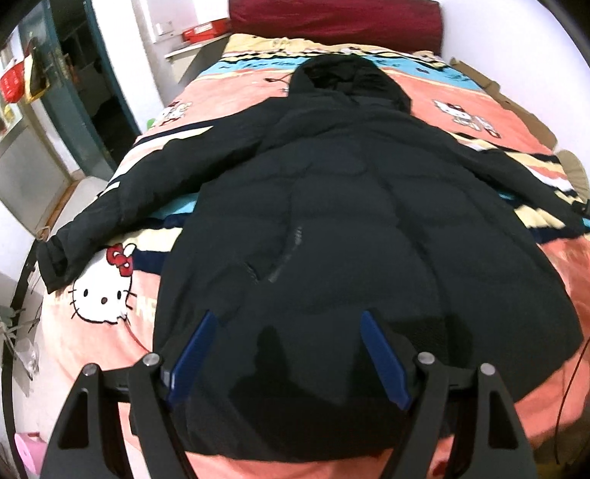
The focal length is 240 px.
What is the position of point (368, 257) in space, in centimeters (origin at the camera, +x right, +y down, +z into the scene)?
(6.3, 1.5, 19.3)

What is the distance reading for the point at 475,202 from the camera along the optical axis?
26.3 centimetres

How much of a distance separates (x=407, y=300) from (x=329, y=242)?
0.086 meters

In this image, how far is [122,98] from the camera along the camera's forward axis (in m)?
0.903

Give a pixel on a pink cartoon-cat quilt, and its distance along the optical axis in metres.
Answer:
(112,335), 0.210 metres

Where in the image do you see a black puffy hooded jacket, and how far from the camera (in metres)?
(349,228), 0.220 metres

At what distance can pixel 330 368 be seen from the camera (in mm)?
133

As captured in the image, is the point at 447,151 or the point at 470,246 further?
the point at 447,151

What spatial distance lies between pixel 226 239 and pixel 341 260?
11.8 cm

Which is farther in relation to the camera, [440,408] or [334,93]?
[334,93]

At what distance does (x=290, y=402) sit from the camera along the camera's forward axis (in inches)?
4.72

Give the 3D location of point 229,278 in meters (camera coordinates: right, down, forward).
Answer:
(-0.057, 0.034, 0.198)

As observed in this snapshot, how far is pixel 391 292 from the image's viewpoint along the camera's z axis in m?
0.169

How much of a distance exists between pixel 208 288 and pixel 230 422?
0.392 ft

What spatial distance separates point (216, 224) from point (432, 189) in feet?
0.945

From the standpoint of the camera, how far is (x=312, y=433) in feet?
0.350

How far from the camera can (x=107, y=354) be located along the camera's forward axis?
194mm

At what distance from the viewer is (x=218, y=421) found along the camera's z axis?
108mm

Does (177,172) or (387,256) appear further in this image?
(177,172)
